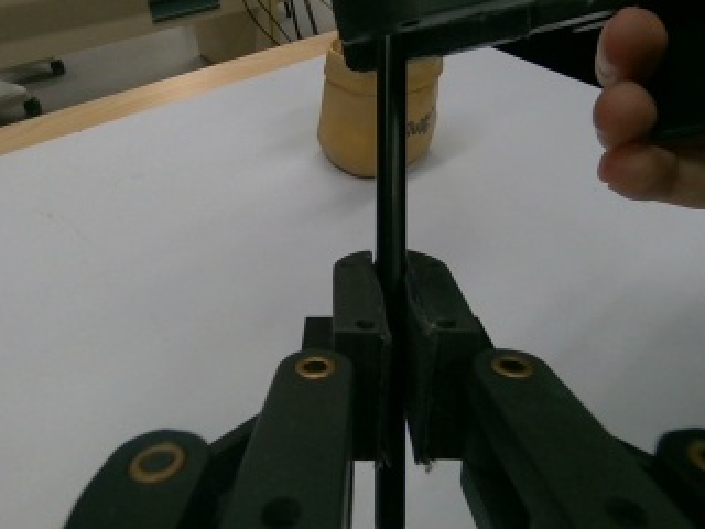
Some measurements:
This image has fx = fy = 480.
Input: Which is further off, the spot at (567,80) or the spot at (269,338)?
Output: spot at (567,80)
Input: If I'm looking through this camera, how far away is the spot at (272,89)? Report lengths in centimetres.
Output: 43.5
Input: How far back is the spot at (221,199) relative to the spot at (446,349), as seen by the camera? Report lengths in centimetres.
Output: 24.3
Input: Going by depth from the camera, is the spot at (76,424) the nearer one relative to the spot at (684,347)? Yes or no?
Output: Yes
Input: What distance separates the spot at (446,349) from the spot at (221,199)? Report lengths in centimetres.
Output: 27.0
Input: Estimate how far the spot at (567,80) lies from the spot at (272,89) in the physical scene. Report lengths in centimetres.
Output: 27.5
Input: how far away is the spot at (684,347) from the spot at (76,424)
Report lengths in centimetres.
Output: 28.6
